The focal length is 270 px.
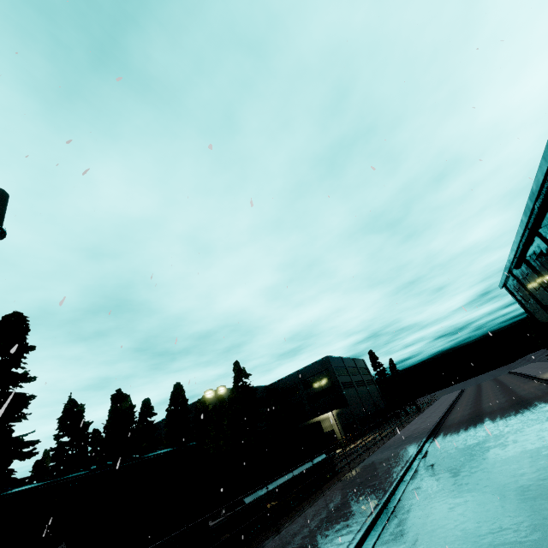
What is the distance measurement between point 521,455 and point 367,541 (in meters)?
7.38

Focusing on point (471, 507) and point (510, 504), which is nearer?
point (510, 504)

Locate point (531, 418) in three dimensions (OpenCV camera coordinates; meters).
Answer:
(16.58, 9.30, 17.66)

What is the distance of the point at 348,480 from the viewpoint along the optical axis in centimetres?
1880

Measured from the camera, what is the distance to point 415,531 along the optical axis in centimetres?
913

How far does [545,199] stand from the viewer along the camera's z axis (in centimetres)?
2466

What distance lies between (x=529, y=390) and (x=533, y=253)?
1919cm

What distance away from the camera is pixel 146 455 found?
39.7 ft

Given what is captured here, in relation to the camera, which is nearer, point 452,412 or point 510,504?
point 510,504

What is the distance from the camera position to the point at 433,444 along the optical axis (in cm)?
2109

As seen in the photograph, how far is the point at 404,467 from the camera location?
16.5 m

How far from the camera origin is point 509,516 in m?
7.89

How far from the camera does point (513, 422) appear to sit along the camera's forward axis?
60.2 ft

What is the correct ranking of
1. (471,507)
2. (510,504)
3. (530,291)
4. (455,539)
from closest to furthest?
(455,539) → (510,504) → (471,507) → (530,291)

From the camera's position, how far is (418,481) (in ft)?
46.0

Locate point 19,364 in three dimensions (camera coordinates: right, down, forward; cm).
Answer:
(-1772, 628, 1906)

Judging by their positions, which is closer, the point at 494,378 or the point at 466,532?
the point at 466,532

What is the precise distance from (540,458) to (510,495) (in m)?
3.49

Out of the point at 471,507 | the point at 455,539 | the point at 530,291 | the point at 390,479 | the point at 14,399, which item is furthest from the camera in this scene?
the point at 530,291

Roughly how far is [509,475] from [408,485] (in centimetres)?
501

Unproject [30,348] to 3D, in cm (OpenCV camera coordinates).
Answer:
(-1807, 549, 2033)

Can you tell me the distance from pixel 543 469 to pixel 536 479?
96 cm

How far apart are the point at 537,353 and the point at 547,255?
2470 inches
